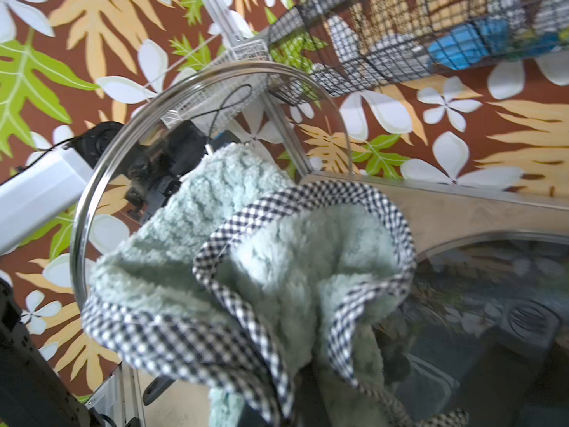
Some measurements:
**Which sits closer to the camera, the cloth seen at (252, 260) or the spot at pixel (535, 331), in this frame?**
the cloth seen at (252, 260)

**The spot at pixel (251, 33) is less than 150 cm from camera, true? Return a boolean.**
true

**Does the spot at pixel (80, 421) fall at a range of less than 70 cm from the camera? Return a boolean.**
true

